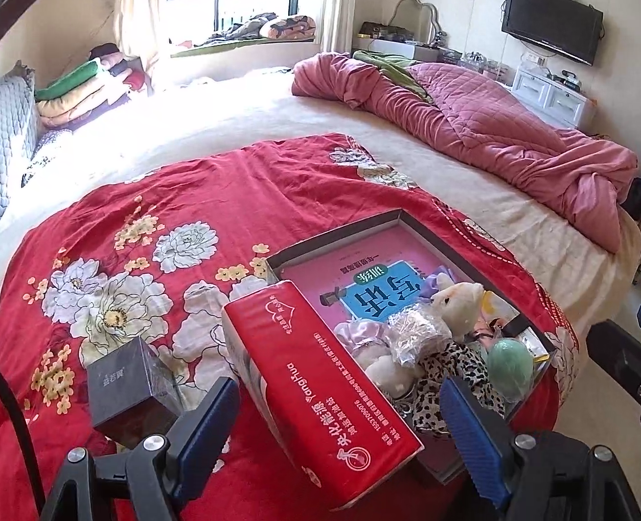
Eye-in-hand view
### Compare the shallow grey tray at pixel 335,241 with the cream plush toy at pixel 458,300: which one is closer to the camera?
The cream plush toy

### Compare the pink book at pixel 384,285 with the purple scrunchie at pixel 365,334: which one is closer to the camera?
The purple scrunchie

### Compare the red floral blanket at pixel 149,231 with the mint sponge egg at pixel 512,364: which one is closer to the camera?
The mint sponge egg

